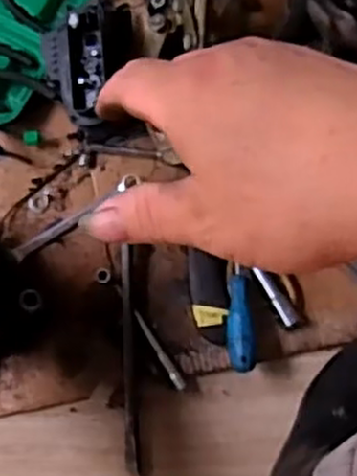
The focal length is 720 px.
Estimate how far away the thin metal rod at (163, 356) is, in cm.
74.5
